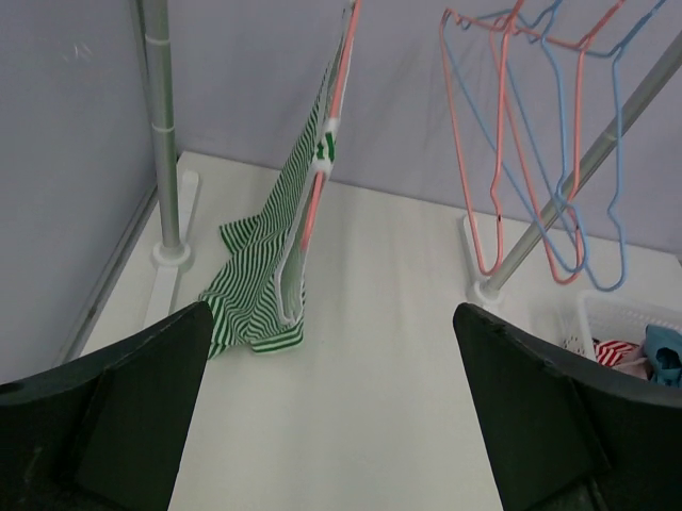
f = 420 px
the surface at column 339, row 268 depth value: 709 mm
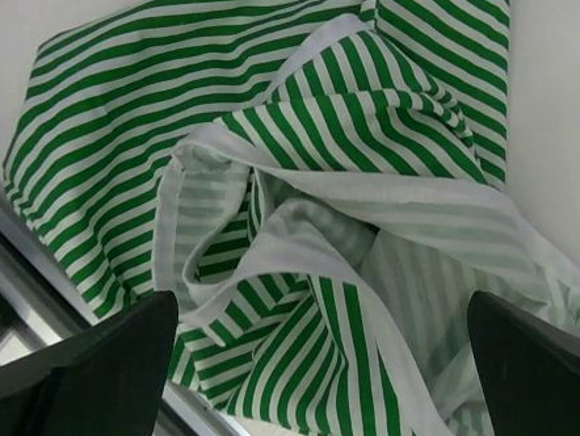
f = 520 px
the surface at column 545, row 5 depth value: 264 mm
